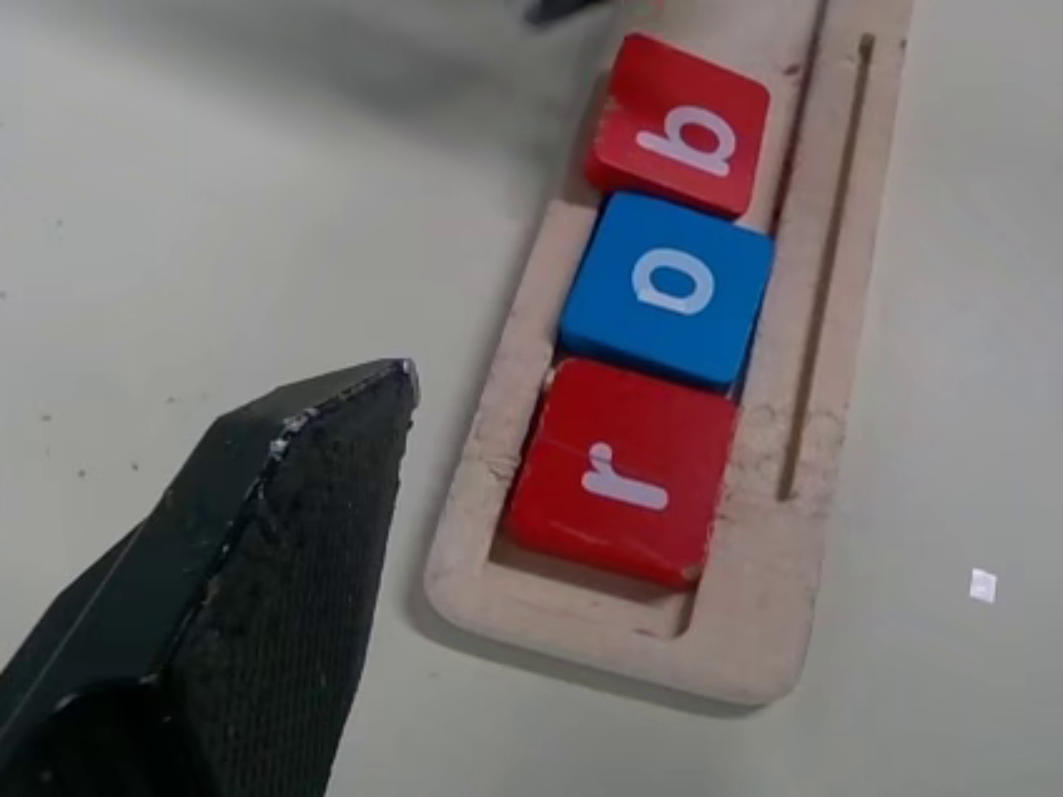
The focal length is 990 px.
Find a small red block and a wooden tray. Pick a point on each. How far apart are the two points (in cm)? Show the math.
Small red block: at (617, 494), depth ~ 15.3 cm
Wooden tray: at (801, 1), depth ~ 21.4 cm
Difference across the image ~ 10.4 cm
Depth difference = 21.4 - 15.3 = 6.1 cm
Straight-line distance = sqrt(difference across the image**2 + depth difference**2) = sqrt(10.4**2 + 6.1**2) = 12.1 cm
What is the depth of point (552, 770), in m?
0.14
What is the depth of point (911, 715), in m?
0.15
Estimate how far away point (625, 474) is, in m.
0.15
